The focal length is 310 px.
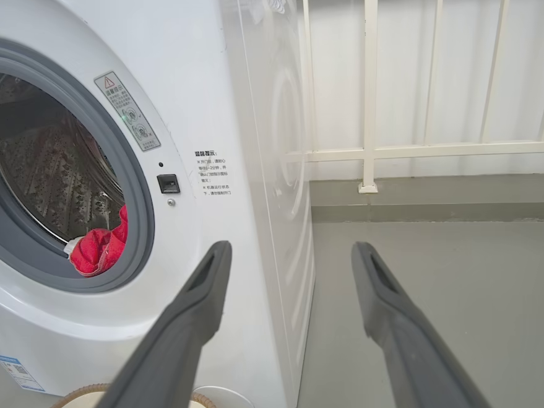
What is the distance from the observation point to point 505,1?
2.667 ft

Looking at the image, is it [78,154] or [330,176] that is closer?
[78,154]

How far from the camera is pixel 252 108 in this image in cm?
30.6

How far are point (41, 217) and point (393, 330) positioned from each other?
25.05 inches

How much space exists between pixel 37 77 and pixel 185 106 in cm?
16.9

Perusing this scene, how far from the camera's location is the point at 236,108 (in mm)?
270

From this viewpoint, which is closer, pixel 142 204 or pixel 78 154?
pixel 142 204

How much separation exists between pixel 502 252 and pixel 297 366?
0.68m

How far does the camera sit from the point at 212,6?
0.767 ft

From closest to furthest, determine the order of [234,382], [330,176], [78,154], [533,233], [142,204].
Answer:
[142,204] < [234,382] < [78,154] < [533,233] < [330,176]

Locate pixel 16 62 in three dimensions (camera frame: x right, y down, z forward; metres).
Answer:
(-0.262, -0.145, 0.304)

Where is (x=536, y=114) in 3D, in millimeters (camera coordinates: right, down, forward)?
(880, -299, 949)

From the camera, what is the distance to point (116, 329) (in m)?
0.47

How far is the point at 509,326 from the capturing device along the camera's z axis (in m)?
0.61

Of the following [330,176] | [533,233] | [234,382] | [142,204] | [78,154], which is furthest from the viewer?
[330,176]

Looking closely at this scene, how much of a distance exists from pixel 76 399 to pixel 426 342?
601 mm

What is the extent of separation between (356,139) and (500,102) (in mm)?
482

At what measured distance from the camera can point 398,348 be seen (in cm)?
6.5

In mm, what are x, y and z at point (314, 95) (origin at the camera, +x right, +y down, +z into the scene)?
(152, -389, 1077)

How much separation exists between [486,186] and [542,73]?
390mm

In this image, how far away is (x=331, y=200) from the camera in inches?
43.71

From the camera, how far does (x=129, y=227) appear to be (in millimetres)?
377

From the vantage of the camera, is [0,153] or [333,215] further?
[333,215]
